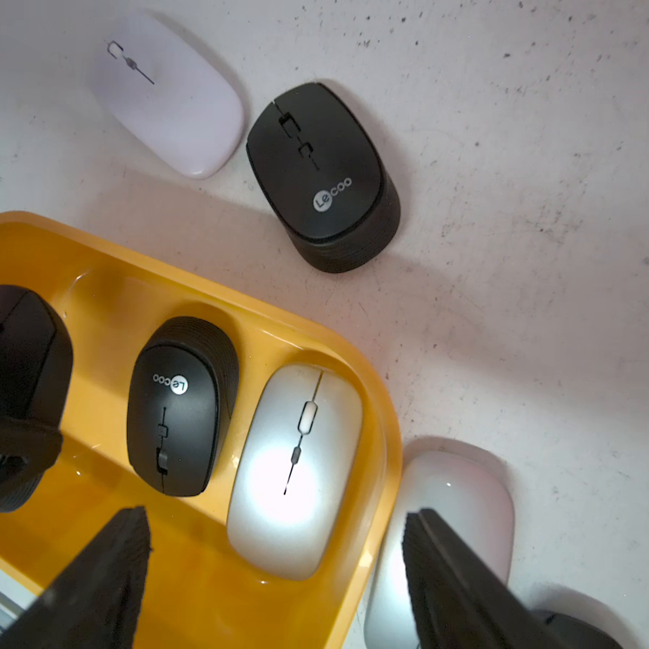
Prompt: To bring the white mouse at (154, 82) to the middle of the view, should the image content be dragged left or right?
Response: Right

Prompt: If the image were flipped top-to-bottom, would the white mouse at (154, 82) lie to the right or left of the black mouse at (317, 165)?
Response: Left

